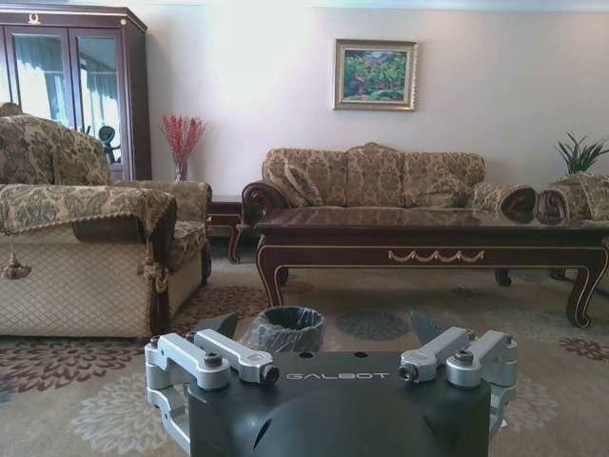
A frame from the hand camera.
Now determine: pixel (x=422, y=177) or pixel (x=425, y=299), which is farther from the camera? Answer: Seen from the camera, of pixel (x=422, y=177) and pixel (x=425, y=299) the further one is pixel (x=422, y=177).
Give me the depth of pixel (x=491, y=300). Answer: Relative to the camera, pixel (x=491, y=300) sits at a depth of 2.25 m.
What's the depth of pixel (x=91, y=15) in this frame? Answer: The distance between the lens and pixel (x=91, y=15) is 3.07 m.
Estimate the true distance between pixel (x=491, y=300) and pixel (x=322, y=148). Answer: Straight-line distance, pixel (x=491, y=300) to pixel (x=322, y=148): 2.16 m.
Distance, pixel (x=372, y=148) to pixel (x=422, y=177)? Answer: Measured point to point, pixel (x=372, y=148) and pixel (x=422, y=177) are 0.54 m apart.
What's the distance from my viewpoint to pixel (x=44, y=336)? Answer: The distance between the camera and pixel (x=44, y=336) comes out to 1.64 m.
